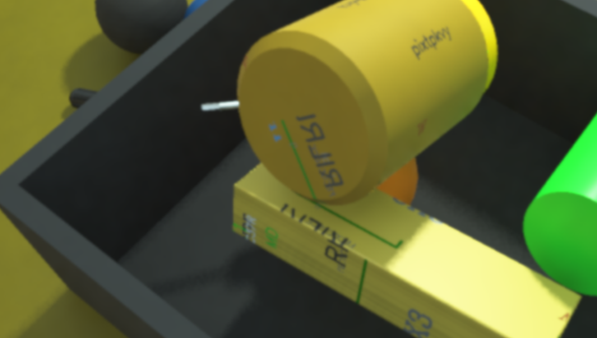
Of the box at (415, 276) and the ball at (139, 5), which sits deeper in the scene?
ball

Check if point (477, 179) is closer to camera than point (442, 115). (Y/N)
N

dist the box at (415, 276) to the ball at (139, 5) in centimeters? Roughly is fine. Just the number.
30

